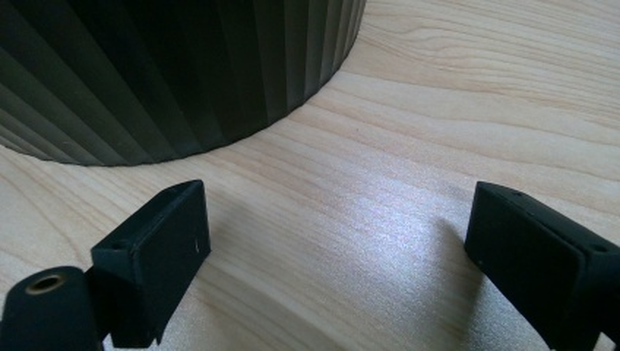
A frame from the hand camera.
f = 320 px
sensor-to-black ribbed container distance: 8 cm
